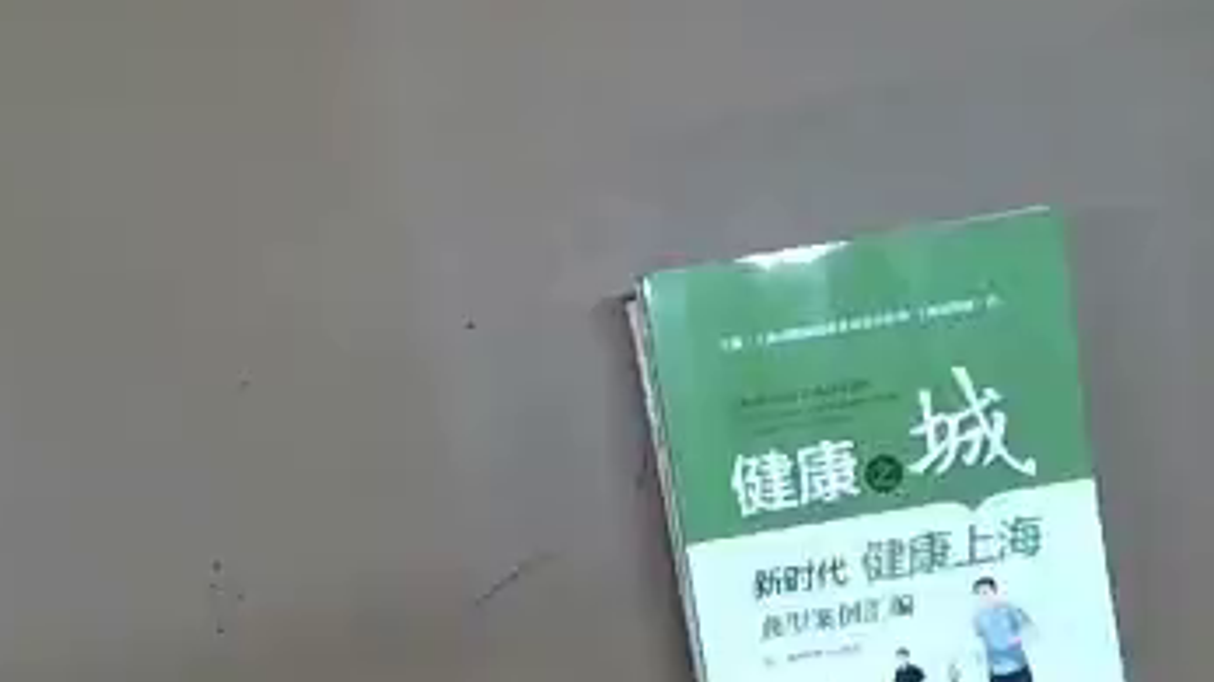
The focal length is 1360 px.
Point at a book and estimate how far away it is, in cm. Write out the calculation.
Pixel: (865, 407)
Endpoints: (677, 556), (1096, 493)
Apparent span = √((1096 − 677)² + (556 − 493)²) = 424 px
Actual span ≈ 17.6 cm
Depth = focal length × actual span / apparent span = 1360 × 17.6 / 424 = 56.5 cm
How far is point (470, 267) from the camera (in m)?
0.598
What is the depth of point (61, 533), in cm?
60.4
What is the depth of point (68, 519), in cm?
60.4
